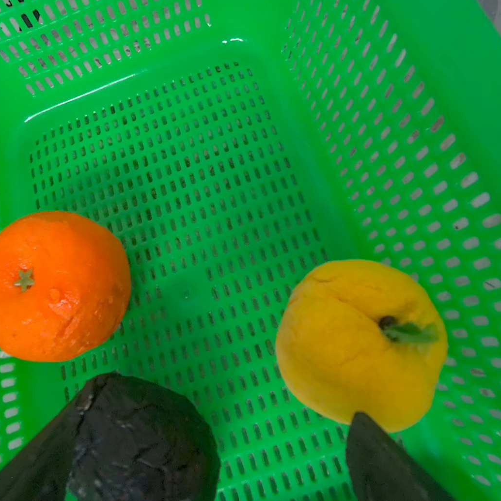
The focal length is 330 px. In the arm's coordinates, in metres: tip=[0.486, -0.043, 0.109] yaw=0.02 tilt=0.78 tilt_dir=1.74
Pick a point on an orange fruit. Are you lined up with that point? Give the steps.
Orange fruit: at (54, 274)
Spot straight below the gripper: (235, 398)
Error right in the image ≈ -0.079 m
Error up in the image ≈ 0.053 m
Image right, in the arm's axes = (cos(yaw), sin(yaw)) = (cos(0.02), sin(0.02)) = (1.000, 0.020)
Image up, in the arm's axes = (-sin(yaw), cos(yaw)) = (-0.020, 1.000)
Move = error right * image right + error up * image up = -0.079 * (1.000, 0.020) + 0.053 * (-0.020, 1.000) = (-0.080, 0.051) m
New position = tip + move = (0.486, -0.043) + (-0.080, 0.051) = (0.406, 0.008) m
Length of the move = sqrt((-0.080)^2 + 0.051^2) = 0.095 m
Lined up (within 0.02 m)? 0.095 >= 0.02, so no
